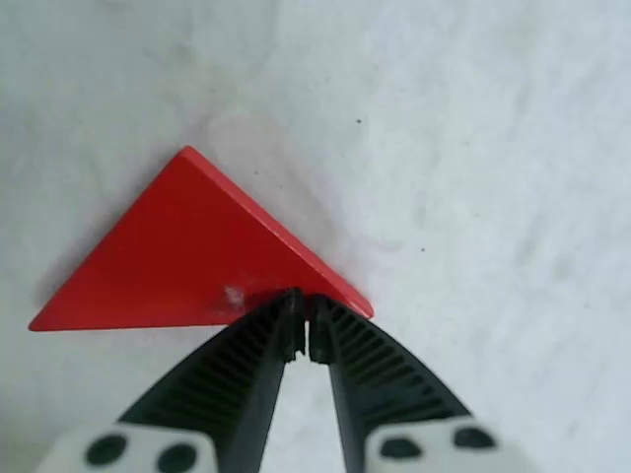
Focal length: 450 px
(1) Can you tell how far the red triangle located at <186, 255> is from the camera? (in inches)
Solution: 4.7 inches
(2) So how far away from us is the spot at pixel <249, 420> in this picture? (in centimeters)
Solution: 8.6 centimeters
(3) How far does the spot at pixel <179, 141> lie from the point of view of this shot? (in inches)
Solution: 4.6 inches
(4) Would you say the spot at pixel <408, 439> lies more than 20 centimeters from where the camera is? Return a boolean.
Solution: false
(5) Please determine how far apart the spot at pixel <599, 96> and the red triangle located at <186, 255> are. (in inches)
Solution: 4.6 inches
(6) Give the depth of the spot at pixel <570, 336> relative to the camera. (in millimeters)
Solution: 137 millimeters
